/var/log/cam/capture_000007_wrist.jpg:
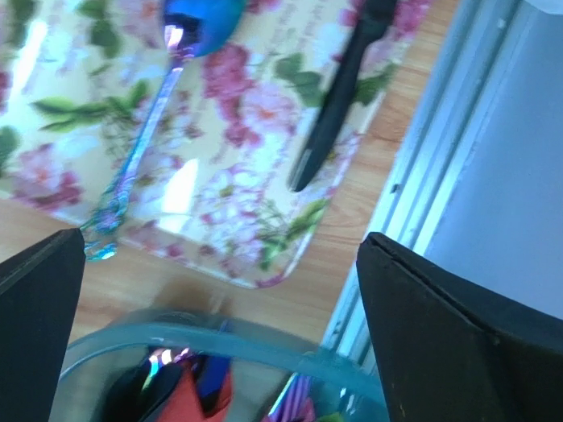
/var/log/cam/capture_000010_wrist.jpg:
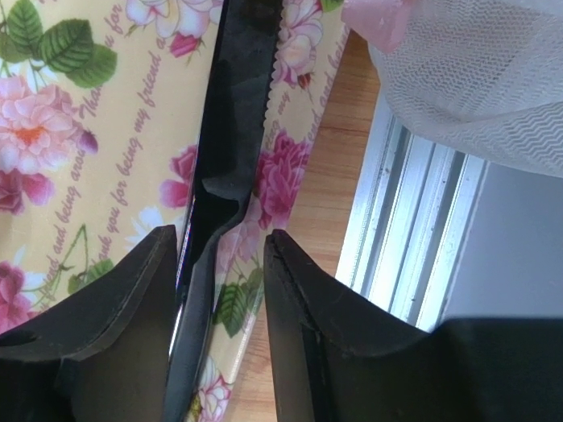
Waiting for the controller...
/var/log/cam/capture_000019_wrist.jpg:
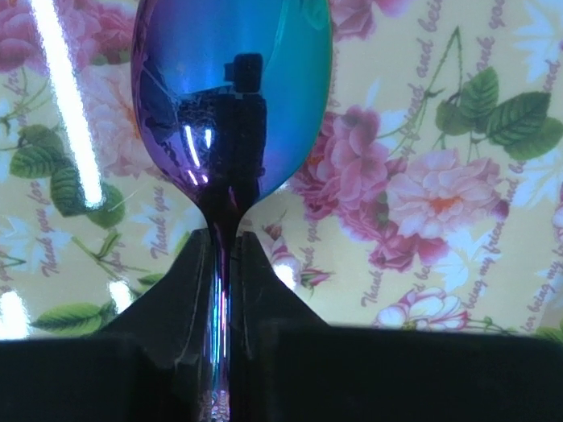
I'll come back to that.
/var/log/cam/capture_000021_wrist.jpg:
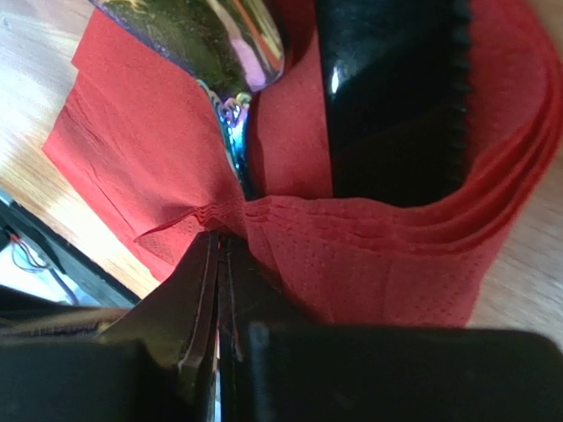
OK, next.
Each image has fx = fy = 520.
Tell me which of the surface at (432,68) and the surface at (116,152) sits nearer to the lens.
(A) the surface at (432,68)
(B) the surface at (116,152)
A
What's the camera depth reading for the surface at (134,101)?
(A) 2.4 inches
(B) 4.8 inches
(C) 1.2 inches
B
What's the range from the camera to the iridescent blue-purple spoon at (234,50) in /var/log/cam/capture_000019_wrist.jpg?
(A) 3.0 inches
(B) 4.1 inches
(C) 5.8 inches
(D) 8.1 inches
B
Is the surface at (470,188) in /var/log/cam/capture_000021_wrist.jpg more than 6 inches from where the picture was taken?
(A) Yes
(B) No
B
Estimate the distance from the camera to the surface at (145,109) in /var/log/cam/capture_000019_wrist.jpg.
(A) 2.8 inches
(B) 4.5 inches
B
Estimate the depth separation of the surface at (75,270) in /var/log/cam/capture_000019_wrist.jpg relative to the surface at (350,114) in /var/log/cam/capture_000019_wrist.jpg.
0.8 inches
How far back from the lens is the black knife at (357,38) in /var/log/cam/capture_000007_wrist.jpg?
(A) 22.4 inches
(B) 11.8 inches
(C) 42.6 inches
B
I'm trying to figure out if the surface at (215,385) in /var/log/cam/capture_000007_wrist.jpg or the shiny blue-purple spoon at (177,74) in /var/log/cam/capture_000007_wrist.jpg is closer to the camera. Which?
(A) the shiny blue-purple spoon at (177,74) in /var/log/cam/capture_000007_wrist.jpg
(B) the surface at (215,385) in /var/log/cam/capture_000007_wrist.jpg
A
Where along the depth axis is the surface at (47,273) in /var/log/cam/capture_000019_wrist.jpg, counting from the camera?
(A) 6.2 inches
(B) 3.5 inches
A
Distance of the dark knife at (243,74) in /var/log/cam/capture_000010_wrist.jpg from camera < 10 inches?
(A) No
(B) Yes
B
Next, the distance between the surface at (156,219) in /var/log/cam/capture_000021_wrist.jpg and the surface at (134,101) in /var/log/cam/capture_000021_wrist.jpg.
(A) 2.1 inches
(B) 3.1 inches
A
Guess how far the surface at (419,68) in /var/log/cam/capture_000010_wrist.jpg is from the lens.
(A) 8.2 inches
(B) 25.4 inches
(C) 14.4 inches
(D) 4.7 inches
D
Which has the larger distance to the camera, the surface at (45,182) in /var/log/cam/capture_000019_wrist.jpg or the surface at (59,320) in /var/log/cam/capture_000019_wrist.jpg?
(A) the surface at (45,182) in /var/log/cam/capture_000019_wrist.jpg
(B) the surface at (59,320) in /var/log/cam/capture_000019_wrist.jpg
B
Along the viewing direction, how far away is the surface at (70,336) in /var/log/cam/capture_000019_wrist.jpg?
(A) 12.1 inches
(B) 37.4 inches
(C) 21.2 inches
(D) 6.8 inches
D
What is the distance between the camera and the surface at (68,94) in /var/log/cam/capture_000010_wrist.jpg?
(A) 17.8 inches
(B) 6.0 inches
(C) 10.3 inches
B
